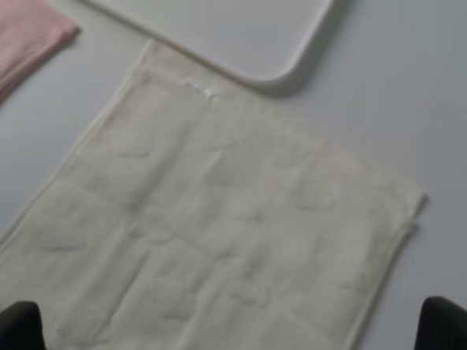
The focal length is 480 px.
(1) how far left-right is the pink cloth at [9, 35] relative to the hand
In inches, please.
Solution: 6.9 in left
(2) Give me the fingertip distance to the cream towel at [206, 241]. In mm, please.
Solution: approx. 233 mm
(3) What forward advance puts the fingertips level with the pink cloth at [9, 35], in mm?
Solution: approx. 328 mm
